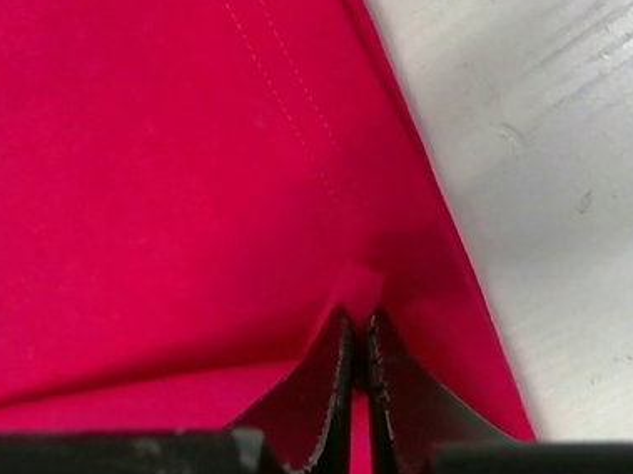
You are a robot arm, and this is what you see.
Q: Distance from camera: which is greater, the spot at (630, 428) or the spot at (376, 174)?
A: the spot at (630, 428)
Q: Let me check the distance from the spot at (630, 428) to the spot at (376, 174). Round it. Spell it out.
A: four inches
Q: Is the spot at (428, 202) nearer than 10 inches to the camera or not?
A: yes
Q: camera to the spot at (263, 202) distance pls
Round it. Spell it out.
A: six inches
Q: I'd like the distance from the camera to the spot at (353, 204). Round it. Spell it out.
A: six inches
Q: dist the spot at (304, 414) to the spot at (151, 112)? Round it. Spell it out.
A: three inches
